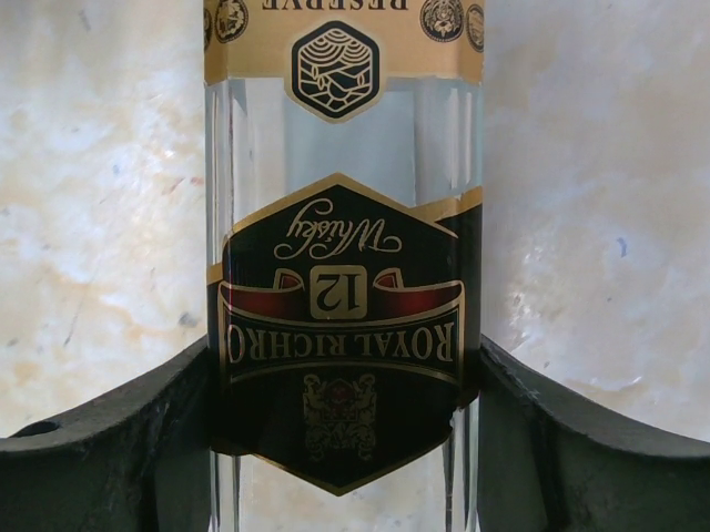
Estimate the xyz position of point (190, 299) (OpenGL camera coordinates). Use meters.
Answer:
(-0.067, -0.014, -0.195)

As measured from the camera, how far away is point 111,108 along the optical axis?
0.606 ft

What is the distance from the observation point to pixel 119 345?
20.5 centimetres

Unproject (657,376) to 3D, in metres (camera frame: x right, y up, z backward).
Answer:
(0.110, -0.040, -0.171)

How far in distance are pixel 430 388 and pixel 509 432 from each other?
1.9 cm

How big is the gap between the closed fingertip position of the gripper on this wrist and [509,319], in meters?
0.07

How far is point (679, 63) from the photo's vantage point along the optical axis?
151mm

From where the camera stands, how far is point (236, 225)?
0.10 metres

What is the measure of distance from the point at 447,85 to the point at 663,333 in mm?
129

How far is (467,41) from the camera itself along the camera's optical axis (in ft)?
0.33

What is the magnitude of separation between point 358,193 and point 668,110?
120 mm

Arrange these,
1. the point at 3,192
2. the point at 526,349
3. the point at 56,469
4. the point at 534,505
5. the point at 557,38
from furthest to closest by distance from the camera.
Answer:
the point at 3,192, the point at 526,349, the point at 557,38, the point at 534,505, the point at 56,469

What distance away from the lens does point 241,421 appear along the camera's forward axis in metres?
0.11

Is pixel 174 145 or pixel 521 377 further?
pixel 174 145

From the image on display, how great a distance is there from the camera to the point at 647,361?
6.72 inches

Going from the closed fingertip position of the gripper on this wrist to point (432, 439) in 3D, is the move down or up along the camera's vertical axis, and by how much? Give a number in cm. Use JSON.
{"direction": "down", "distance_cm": 1.7}

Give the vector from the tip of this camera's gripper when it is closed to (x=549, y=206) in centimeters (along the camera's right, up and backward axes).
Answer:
(7.0, 4.2, -1.7)

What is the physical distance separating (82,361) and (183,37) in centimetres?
14.2

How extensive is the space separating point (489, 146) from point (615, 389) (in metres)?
0.10

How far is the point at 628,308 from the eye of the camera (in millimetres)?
168

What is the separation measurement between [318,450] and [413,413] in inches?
0.88

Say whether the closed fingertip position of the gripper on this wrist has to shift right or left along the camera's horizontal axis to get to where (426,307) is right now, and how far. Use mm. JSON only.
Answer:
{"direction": "right", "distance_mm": 17}

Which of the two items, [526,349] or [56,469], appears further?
[526,349]

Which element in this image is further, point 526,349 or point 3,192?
point 3,192

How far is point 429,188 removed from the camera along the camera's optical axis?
0.332ft

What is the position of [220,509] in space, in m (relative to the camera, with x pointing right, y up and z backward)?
(-0.033, -0.059, -0.116)

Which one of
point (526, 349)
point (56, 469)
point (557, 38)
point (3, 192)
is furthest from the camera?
point (3, 192)
